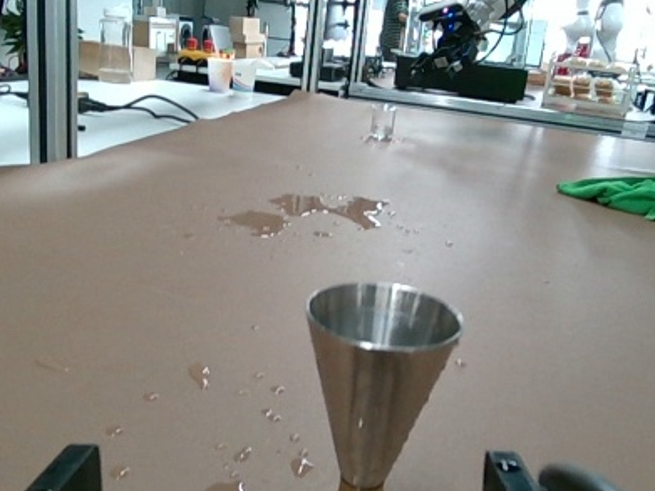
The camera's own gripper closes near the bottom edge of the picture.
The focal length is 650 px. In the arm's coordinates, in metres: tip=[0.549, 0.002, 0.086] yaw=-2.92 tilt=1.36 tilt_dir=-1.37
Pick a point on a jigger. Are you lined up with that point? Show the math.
Jigger: pixel (371, 372)
Where the gripper would land if lowered straight down: below the image
Error right in the image ≈ 0.019 m
Error up in the image ≈ 0.020 m
Image right, in the arm's axes = (cos(yaw), sin(yaw)) = (cos(-2.92), sin(-2.92)) = (-0.976, -0.220)
Image up, in the arm's axes = (-sin(yaw), cos(yaw)) = (0.220, -0.976)
Move = error right × image right + error up × image up = 0.019 × (-0.976, -0.220) + 0.020 × (0.220, -0.976) = (-0.014, -0.024) m
Goal = tip + move = (0.549, 0.002) + (-0.014, -0.024) = (0.535, -0.022) m
Length of the move = √((-0.014)² + (-0.024)²) = 0.028 m
Lined up (within 0.02 m)? 0.028 ≥ 0.02, so no
